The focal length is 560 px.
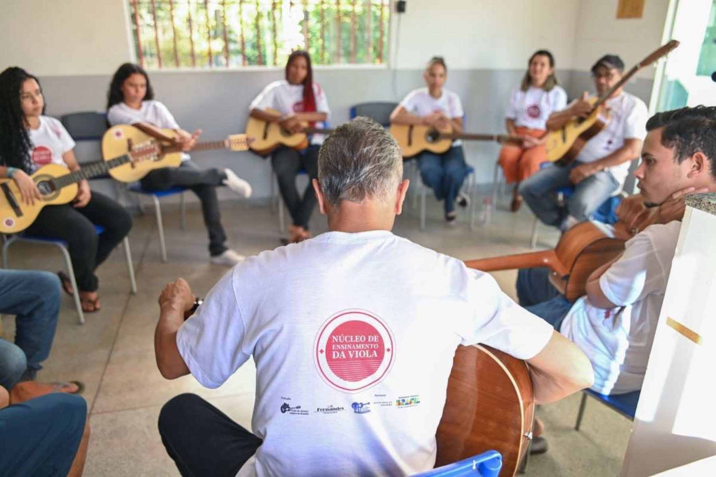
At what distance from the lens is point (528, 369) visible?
1103 millimetres

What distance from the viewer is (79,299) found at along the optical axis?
2883mm

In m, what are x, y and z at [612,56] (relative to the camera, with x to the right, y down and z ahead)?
(1.54, -1.10, 3.41)

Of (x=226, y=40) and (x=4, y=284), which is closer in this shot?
(x=4, y=284)

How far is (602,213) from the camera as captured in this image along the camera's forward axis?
11.5 ft

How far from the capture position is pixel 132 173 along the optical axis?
3221mm

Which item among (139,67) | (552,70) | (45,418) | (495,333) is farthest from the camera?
(552,70)

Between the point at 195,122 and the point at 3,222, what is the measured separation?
199 centimetres

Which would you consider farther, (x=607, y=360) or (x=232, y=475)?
(x=607, y=360)

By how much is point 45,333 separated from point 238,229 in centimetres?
203

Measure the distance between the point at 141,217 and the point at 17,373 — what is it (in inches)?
106

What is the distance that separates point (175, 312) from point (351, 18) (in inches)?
151

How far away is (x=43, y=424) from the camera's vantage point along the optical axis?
127cm

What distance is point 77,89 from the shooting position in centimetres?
402

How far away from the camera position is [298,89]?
13.2 feet

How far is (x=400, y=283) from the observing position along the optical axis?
97 centimetres

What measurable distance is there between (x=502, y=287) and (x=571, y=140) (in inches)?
41.4

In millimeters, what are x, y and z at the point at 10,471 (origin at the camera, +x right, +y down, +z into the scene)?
(-730, 490, 1186)

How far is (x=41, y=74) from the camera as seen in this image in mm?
3932

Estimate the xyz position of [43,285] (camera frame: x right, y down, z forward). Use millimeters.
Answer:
(-1183, 177, 2125)

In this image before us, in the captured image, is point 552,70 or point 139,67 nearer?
point 139,67

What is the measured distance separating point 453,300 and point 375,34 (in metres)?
3.98

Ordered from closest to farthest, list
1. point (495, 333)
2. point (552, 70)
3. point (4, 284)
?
point (495, 333) < point (4, 284) < point (552, 70)
